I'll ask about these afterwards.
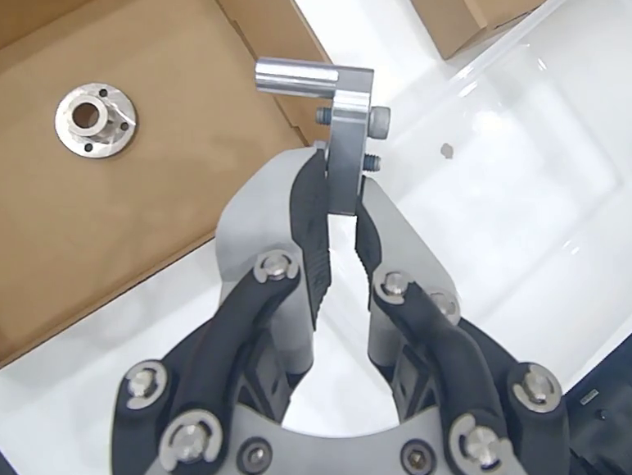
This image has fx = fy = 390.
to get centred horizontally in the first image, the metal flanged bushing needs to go right.
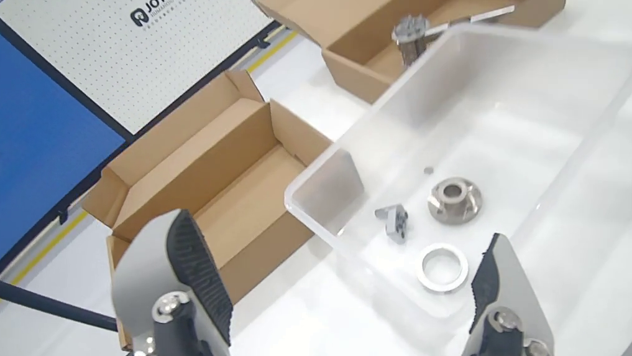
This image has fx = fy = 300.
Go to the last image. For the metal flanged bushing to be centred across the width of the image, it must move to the left.
